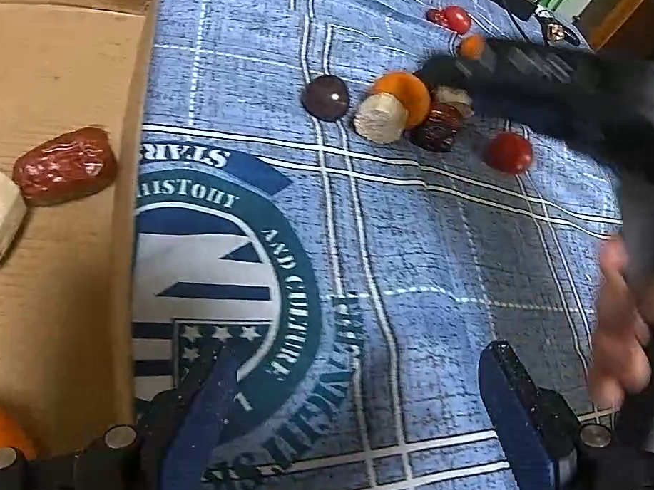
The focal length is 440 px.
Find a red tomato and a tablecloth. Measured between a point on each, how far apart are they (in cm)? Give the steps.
Red tomato: at (508, 153), depth ≈ 28.6 cm
Tablecloth: at (432, 251), depth ≈ 22.1 cm
Offset across the image ≈ 9.2 cm
Depth offset = 28.6 - 22.1 = 6.5 cm
Total distance = sqrt(offset across the image^2 + depth offset^2) = sqrt(9.2^2 + 6.5^2) = 11.3 cm
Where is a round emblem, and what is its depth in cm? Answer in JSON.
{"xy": [232, 280], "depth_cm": 16.7}
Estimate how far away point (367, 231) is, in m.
0.211
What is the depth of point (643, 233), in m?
0.132
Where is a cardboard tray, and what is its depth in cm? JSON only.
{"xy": [4, 52], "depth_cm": 16.2}
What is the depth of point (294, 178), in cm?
20.8
